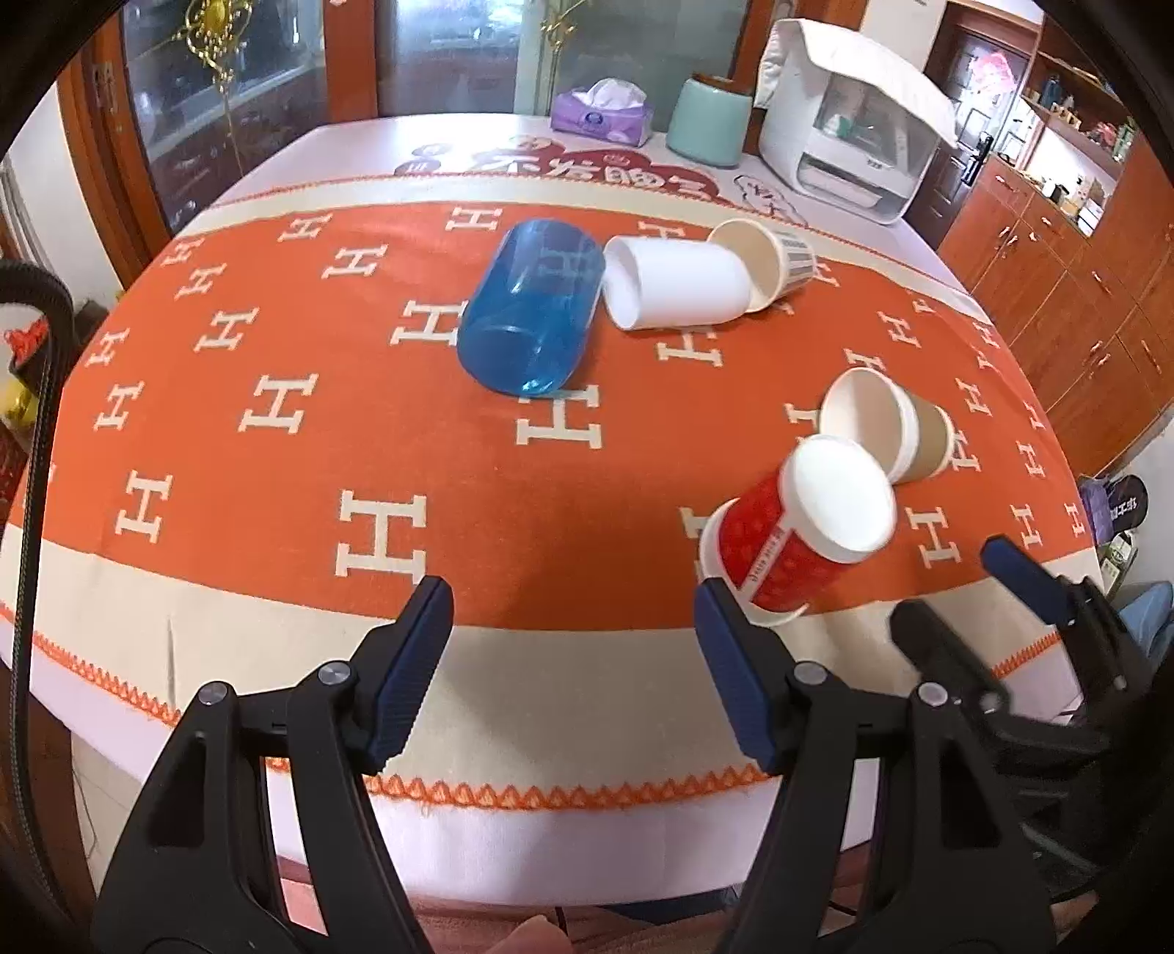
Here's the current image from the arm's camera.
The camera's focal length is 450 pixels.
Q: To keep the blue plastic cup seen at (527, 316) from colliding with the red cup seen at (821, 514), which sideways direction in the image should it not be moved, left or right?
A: right
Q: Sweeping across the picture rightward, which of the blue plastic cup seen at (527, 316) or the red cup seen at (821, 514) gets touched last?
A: the red cup
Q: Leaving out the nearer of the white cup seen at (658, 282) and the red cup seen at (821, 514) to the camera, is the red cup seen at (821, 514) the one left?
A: no
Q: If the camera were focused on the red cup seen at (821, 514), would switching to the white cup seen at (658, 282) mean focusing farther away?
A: yes
